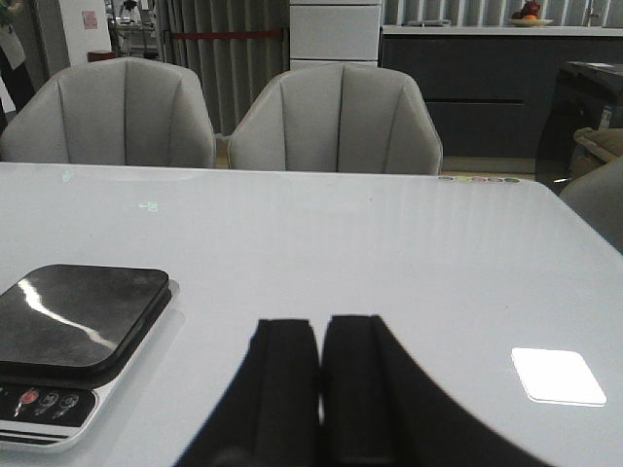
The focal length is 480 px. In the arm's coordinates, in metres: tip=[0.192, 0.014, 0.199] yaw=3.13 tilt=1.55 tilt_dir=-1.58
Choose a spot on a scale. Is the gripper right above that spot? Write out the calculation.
Scale: at (76, 321)
Going straight down, the gripper lands at: (320, 353)
Offset right in the image ≈ -0.196 m
Offset up in the image ≈ 0.233 m
Image right, in the arm's axes = (cos(yaw), sin(yaw)) = (cos(3.13), sin(3.13)) = (-1.000, 0.012)
Image up, in the arm's axes = (-sin(yaw), cos(yaw)) = (-0.012, -1.000)
Move = offset right × image right + offset up × image up = -0.196 × (-1.000, 0.012) + 0.233 × (-0.012, -1.000) = (0.193, -0.235) m
Target = tip + move = (0.192, 0.014) + (0.193, -0.235) = (0.385, -0.221) m
Length of the move = √(0.193² + (-0.235)²) = 0.304 m
Lined up (within 0.02 m)? 0.304 ≥ 0.02, so no
